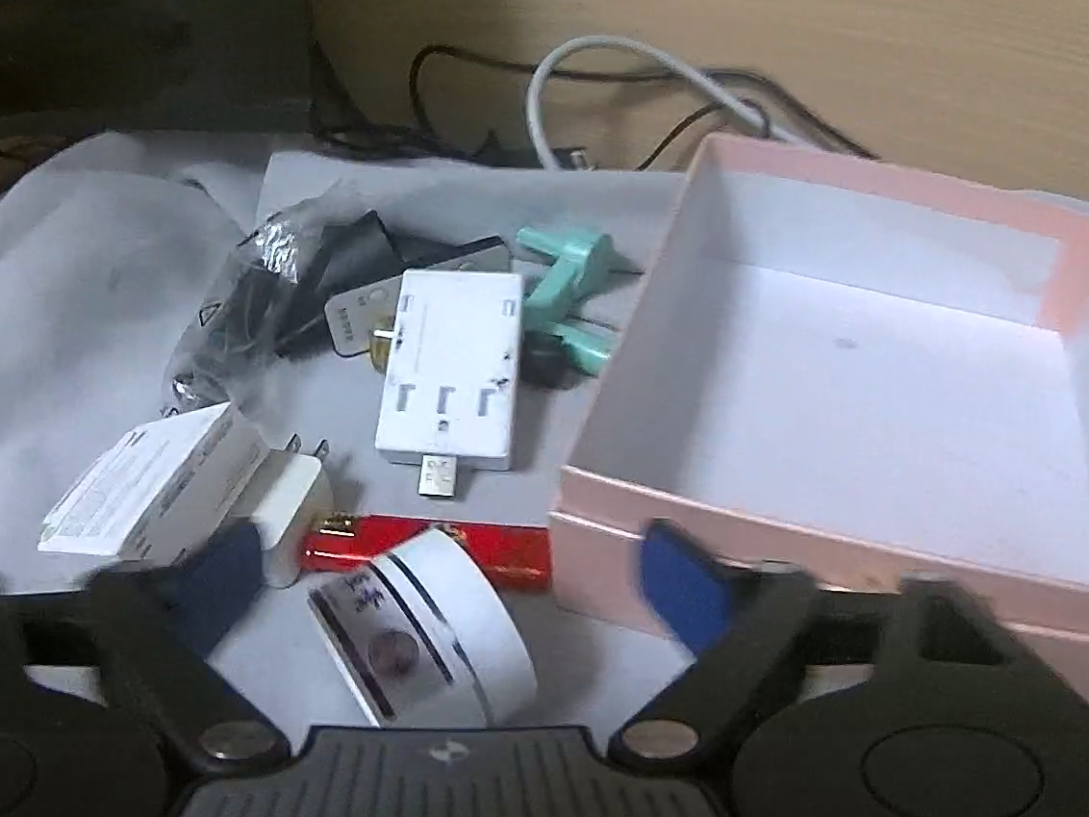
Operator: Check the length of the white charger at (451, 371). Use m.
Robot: around 0.089 metres
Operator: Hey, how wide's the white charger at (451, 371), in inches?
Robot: around 1.9 inches
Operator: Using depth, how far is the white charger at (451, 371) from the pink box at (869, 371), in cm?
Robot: around 17.4 centimetres
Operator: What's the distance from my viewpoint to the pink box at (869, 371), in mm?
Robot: around 262 millimetres
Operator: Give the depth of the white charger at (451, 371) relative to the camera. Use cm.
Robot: around 26.7 centimetres
